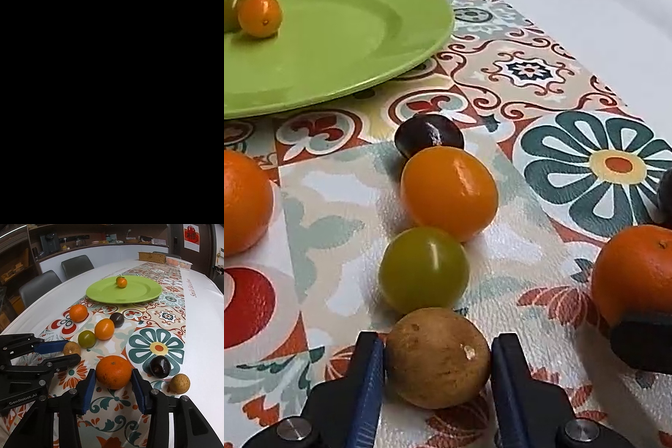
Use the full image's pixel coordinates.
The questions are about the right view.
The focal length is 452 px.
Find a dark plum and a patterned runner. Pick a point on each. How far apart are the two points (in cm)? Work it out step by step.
Dark plum: pixel (429, 135), depth ≈ 17.2 cm
Patterned runner: pixel (596, 174), depth ≈ 19.1 cm
Offset in the image plane ≈ 7.5 cm
Depth offset = 19.1 - 17.2 = 1.9 cm
Straight-line distance = √(offset in the image plane² + depth offset²) = √(7.5² + 1.9²) = 7.7 cm
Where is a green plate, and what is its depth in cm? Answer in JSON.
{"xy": [353, 42], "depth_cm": 25.6}
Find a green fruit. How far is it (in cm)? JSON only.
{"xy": [423, 269], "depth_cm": 12.9}
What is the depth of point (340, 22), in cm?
27.6
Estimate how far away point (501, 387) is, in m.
0.098
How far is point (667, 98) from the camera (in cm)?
24.4
